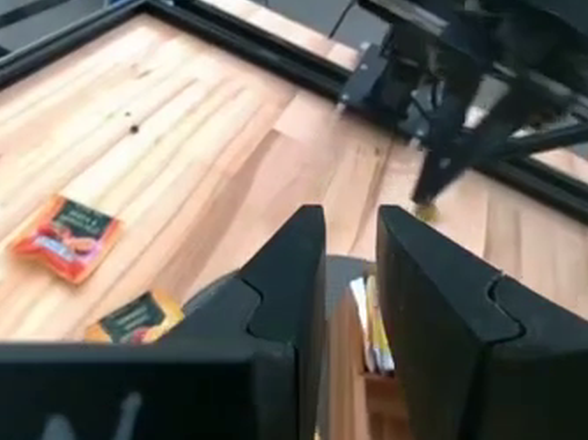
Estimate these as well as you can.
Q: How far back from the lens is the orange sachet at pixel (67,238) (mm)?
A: Around 461 millimeters.
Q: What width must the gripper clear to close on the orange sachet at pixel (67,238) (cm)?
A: Around 6.5 centimeters.
